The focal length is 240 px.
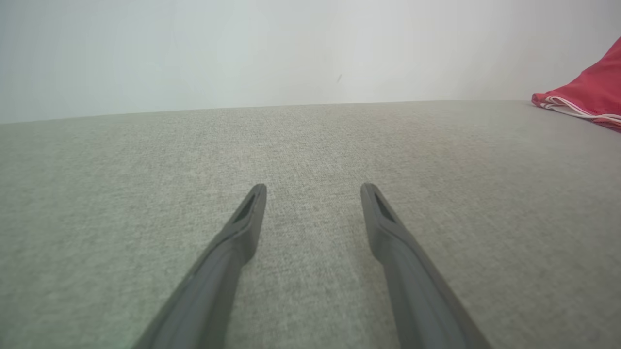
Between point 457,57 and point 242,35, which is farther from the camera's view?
point 457,57

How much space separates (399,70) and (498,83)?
0.318 metres

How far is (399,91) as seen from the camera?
0.509 metres

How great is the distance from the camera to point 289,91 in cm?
43.5

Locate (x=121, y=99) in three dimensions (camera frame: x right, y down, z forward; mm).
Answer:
(-299, -137, 357)

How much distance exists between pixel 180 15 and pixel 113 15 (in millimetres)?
86

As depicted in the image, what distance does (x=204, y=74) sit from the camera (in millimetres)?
376

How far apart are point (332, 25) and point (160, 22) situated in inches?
10.45

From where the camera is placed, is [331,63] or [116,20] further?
[331,63]

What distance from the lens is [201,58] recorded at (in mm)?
362

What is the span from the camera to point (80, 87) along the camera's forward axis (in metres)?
0.331

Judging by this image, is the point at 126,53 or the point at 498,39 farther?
the point at 498,39

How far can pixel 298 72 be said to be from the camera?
42.1 centimetres

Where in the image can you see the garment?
(589, 94)

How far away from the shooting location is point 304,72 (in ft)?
1.393

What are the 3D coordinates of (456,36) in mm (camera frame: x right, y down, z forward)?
(308, -314, 474)

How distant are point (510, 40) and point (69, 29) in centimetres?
83.9

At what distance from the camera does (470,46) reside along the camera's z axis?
49.7 cm
